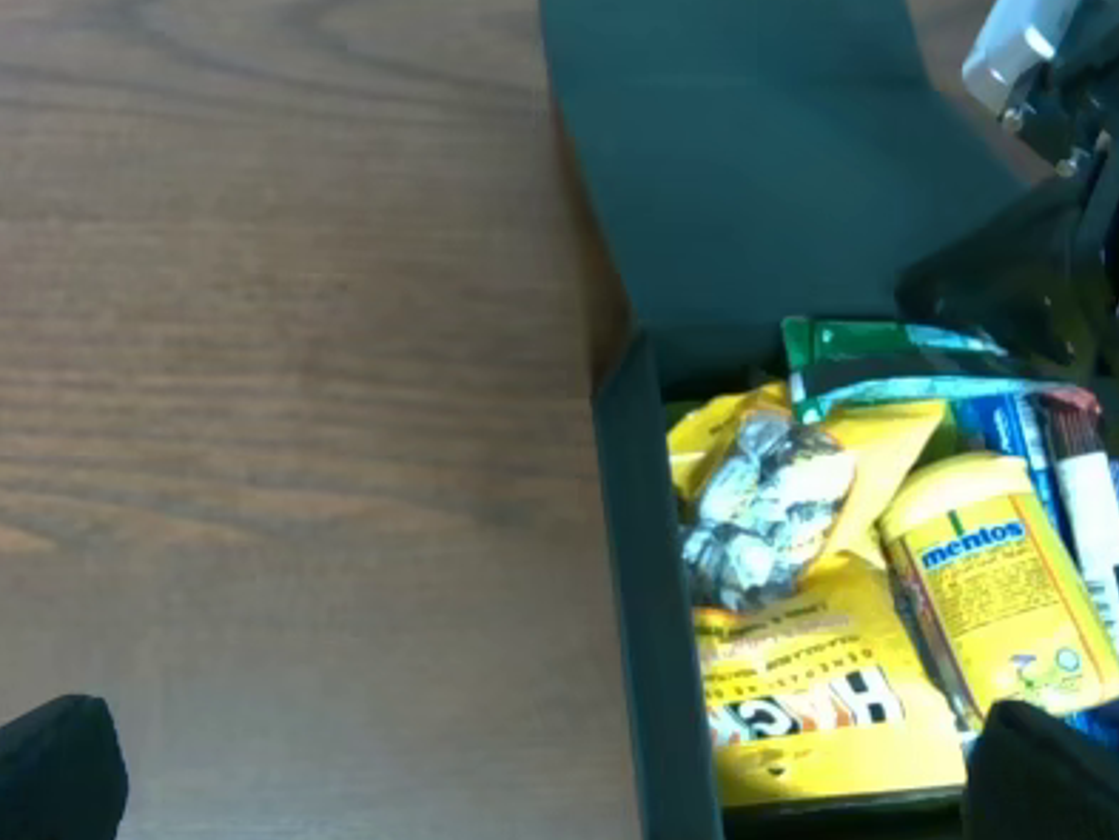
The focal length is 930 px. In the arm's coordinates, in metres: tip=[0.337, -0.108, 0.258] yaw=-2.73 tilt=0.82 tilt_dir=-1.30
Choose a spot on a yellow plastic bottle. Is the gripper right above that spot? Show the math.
Yellow plastic bottle: at (1015, 630)
Where the gripper would land: (426, 757)
Offset right in the image ~ 0.189 m
Offset up in the image ~ 0.042 m
Image right, in the arm's axes = (cos(yaw), sin(yaw)) = (cos(-2.73), sin(-2.73)) = (-0.916, -0.400)
Image up, in the arm's axes = (-sin(yaw), cos(yaw)) = (0.400, -0.916)
Move = offset right * image right + offset up * image up = 0.189 * (-0.916, -0.400) + 0.042 * (0.400, -0.916) = (-0.156, -0.114) m
Goal = tip + move = (0.337, -0.108) + (-0.156, -0.114) = (0.181, -0.222) m
Distance to move = sqrt((-0.156)**2 + (-0.114)**2) = 0.193 m
Lined up (within 0.02 m)? 0.193 >= 0.02, so no
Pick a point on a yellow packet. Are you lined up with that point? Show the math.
Yellow packet: at (829, 716)
Where the gripper would land: (426, 757)
Offset right in the image ~ 0.130 m
Offset up in the image ~ 0.014 m
Image right, in the arm's axes = (cos(yaw), sin(yaw)) = (cos(-2.73), sin(-2.73)) = (-0.916, -0.400)
Image up, in the arm's axes = (-sin(yaw), cos(yaw)) = (0.400, -0.916)
Move = offset right * image right + offset up * image up = 0.130 * (-0.916, -0.400) + 0.014 * (0.400, -0.916) = (-0.113, -0.065) m
Goal = tip + move = (0.337, -0.108) + (-0.113, -0.065) = (0.224, -0.173) m
Distance to move = sqrt((-0.113)**2 + (-0.065)**2) = 0.130 m
Lined up (within 0.02 m)? 0.130 >= 0.02, so no
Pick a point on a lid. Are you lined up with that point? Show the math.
Lid: at (787, 166)
Where the gripper would land: (426, 757)
Offset right in the image ~ 0.142 m
Offset up in the image ~ 0.246 m
Image right, in the arm's axes = (cos(yaw), sin(yaw)) = (cos(-2.73), sin(-2.73)) = (-0.916, -0.400)
Image up, in the arm's axes = (-sin(yaw), cos(yaw)) = (0.400, -0.916)
Move = offset right * image right + offset up * image up = 0.142 * (-0.916, -0.400) + 0.246 * (0.400, -0.916) = (-0.032, -0.282) m
Goal = tip + move = (0.337, -0.108) + (-0.032, -0.282) = (0.305, -0.390) m
Distance to move = sqrt((-0.032)**2 + (-0.282)**2) = 0.284 m
Lined up (within 0.02 m)? 0.284 >= 0.02, so no
